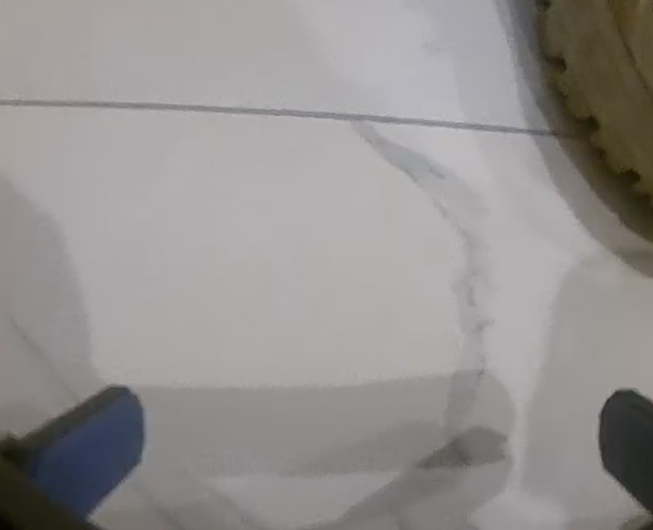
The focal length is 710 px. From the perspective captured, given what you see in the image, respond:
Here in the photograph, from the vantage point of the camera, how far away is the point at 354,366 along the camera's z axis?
18.7cm

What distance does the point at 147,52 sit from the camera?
227 millimetres

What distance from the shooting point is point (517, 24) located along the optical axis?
222 millimetres

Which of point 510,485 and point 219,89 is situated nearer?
point 510,485

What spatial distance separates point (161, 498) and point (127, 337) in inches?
1.82

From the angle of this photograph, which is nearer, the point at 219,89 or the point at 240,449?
the point at 240,449

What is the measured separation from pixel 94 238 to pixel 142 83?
2.20 inches

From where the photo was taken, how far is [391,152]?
20.8cm

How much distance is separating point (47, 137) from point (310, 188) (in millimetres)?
91

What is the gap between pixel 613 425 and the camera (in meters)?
0.126

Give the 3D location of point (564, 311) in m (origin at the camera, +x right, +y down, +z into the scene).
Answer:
(0.066, 0.013, 0.187)

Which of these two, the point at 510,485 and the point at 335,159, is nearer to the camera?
the point at 510,485

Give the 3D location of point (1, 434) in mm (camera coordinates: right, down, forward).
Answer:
(-94, 50, 185)

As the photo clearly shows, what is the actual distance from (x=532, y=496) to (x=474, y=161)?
0.321ft

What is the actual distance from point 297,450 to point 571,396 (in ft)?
0.243

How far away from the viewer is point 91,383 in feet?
0.623

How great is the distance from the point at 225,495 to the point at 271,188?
0.089 meters

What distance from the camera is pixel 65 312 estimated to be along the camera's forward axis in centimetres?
19.8

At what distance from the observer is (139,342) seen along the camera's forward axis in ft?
0.635

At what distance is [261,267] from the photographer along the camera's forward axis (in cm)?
19.9

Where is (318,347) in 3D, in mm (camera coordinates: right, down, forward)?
(-2, 22, 189)
